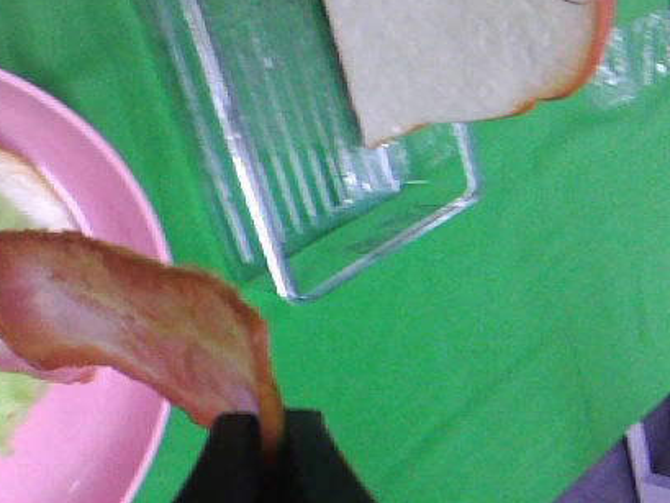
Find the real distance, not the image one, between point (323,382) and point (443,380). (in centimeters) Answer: about 9.1 cm
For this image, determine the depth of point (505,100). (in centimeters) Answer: about 36.6 cm
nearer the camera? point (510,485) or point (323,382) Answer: point (323,382)
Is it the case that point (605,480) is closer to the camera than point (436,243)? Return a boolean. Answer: false
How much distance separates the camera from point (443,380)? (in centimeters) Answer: about 47.3 cm
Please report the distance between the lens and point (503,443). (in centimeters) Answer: about 51.1 cm
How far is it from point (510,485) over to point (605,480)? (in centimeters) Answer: about 152.1 cm
